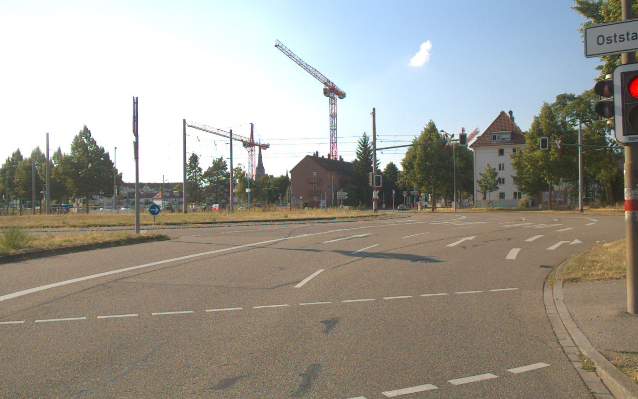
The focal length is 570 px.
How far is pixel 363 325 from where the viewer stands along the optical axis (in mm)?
6976

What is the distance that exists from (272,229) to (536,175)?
1789 inches

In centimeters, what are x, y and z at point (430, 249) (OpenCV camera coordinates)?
(337, 144, 1709)

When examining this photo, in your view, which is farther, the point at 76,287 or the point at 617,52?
the point at 76,287

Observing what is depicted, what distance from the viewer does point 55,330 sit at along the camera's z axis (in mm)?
6614

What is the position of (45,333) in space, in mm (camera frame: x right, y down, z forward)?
(-3145, 1468, 6537)

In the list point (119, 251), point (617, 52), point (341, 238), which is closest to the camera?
point (617, 52)

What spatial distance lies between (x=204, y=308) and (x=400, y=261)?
7070 millimetres

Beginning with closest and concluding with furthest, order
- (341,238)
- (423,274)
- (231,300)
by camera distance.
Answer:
(231,300), (423,274), (341,238)

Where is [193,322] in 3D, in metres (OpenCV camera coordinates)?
(-1.59, 1.48, 7.17)

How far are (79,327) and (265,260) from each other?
25.9 ft

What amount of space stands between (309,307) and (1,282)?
20.7 ft

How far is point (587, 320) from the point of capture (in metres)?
7.31

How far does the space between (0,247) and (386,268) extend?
438 inches

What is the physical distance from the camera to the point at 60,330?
6660 mm

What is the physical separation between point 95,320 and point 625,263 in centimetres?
1013

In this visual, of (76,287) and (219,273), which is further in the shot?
(219,273)

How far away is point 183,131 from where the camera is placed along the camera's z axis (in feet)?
174

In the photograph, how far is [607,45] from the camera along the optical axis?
7585mm

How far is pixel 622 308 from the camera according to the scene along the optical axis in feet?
25.9

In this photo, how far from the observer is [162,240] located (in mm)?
20886

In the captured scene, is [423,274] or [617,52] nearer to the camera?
[617,52]

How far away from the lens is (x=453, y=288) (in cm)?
987
